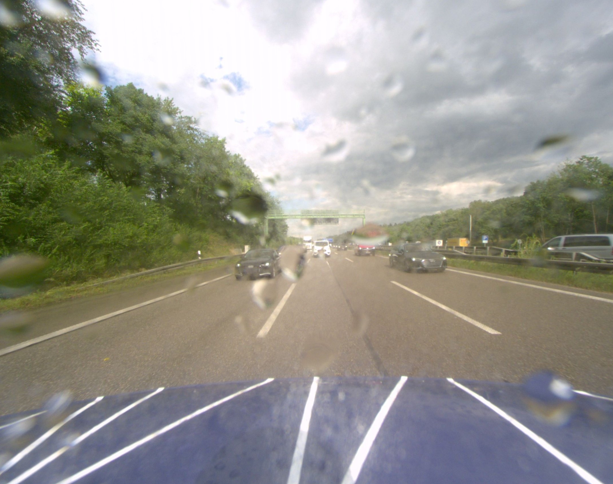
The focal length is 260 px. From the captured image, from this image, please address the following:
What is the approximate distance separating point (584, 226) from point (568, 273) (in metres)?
94.4

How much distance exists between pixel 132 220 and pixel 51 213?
5.51m

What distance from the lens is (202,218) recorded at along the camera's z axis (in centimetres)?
3618

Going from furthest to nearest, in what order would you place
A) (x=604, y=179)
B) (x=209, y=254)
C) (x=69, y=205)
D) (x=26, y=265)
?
1. (x=604, y=179)
2. (x=209, y=254)
3. (x=69, y=205)
4. (x=26, y=265)

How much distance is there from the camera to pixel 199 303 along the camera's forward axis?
25.8 feet

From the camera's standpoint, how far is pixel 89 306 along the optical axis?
26.3 feet

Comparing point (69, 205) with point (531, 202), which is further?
point (531, 202)

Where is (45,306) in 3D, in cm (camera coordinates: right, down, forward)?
(-767, 190, 792)

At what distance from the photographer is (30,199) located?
11642mm

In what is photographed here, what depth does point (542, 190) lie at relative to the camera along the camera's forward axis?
196 feet

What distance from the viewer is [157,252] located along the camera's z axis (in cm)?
1820

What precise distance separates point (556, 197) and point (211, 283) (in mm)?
67586

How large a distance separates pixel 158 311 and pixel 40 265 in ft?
23.6

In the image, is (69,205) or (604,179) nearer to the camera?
(69,205)

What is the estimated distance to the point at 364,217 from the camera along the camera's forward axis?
53642 millimetres

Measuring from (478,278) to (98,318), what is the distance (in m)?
13.0

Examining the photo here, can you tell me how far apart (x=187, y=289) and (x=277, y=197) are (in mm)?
65342

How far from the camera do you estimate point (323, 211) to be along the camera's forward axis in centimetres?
5596

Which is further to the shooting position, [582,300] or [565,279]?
[565,279]

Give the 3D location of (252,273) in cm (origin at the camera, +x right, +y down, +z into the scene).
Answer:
(-237, 141, 1144)

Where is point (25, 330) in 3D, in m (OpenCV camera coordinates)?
(-6.06, 1.93, 5.83)

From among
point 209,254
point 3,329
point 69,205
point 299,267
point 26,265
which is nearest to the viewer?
point 3,329

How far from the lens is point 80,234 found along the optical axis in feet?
41.0
